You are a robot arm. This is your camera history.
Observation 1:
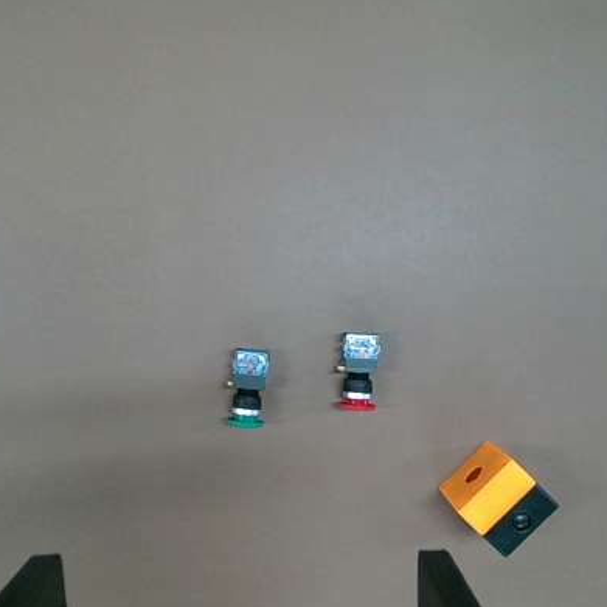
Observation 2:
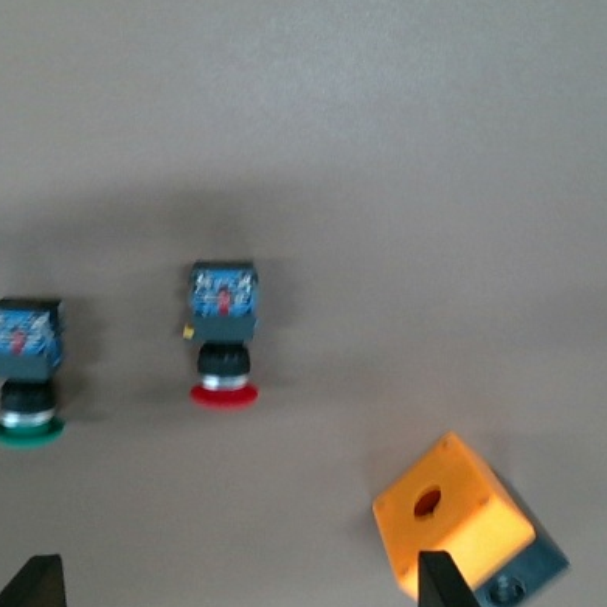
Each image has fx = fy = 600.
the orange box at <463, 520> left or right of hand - right
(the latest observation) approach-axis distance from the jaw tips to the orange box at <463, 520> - 142 millimeters
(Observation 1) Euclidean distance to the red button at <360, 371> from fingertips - 444 millimeters
